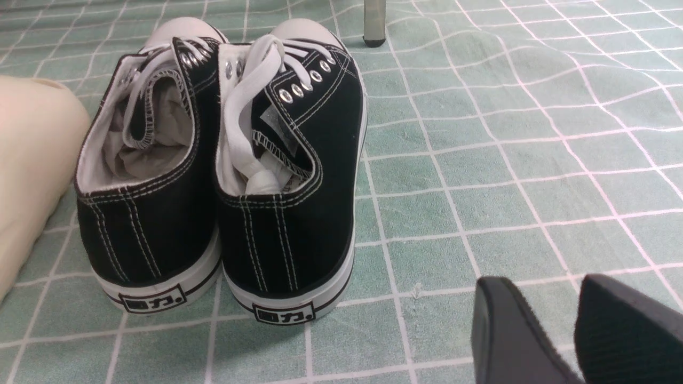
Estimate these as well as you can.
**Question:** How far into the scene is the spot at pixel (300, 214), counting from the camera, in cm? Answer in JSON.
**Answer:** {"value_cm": 21.1}

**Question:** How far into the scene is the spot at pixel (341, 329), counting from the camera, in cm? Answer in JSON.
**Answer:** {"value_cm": 24.7}

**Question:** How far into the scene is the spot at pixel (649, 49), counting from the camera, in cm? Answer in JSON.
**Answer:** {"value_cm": 45.3}

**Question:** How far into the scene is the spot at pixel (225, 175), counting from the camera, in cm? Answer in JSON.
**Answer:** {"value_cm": 22.3}

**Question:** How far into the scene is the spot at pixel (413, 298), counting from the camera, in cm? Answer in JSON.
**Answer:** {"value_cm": 26.0}

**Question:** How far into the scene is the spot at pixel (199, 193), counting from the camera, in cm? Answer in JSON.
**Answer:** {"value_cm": 23.9}

